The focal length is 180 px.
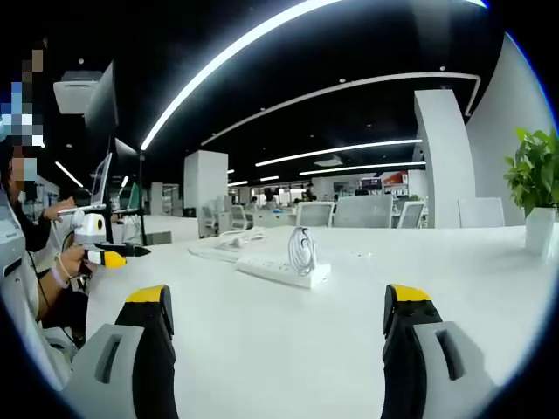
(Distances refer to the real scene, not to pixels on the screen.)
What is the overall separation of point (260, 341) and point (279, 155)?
16.700ft

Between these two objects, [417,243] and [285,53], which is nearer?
[417,243]

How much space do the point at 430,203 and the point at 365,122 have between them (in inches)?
83.62

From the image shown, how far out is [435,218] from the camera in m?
1.80

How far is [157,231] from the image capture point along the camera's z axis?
1.84 metres

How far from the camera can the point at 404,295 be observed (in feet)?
0.26

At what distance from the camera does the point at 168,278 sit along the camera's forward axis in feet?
1.06

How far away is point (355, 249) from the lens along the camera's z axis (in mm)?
555

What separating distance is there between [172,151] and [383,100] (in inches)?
210.73

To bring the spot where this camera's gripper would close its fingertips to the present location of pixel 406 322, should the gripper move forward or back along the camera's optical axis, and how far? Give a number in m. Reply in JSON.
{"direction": "back", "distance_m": 0.071}

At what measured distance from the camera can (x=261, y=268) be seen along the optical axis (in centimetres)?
37.3

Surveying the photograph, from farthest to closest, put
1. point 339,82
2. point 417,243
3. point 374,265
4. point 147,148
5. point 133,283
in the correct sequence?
point 147,148
point 339,82
point 417,243
point 374,265
point 133,283

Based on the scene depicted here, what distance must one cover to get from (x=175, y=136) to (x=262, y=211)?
294.3 centimetres

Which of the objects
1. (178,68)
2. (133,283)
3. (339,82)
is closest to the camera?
(133,283)

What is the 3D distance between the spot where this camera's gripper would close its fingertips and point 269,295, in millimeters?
189

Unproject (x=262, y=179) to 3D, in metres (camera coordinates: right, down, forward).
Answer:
(-0.458, -0.808, 5.138)

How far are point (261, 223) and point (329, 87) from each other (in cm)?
256.0

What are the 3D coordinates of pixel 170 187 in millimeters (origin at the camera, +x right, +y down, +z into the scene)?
(-3466, -668, 5169)

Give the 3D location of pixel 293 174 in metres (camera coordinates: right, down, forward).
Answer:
(0.390, -0.926, 4.964)

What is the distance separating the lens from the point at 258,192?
5043 millimetres

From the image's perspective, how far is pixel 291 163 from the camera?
4937 millimetres

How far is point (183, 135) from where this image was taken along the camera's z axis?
12.540 ft

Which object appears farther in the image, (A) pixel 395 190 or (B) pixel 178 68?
(A) pixel 395 190

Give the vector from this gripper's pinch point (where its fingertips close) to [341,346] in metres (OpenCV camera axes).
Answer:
(0.055, 0.092, 0.018)

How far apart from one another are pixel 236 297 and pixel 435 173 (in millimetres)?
2826

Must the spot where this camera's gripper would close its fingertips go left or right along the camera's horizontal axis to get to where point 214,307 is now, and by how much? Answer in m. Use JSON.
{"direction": "left", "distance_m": 0.108}

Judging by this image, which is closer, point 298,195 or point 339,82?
point 339,82
